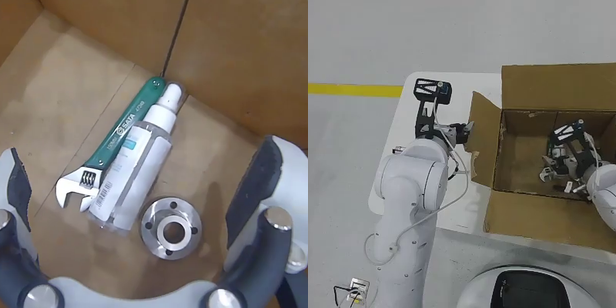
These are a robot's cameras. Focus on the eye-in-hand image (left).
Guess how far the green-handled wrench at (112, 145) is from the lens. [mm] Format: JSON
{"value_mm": 226}
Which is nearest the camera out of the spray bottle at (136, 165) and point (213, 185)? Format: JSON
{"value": "spray bottle at (136, 165)"}
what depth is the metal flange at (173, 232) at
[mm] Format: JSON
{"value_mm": 226}
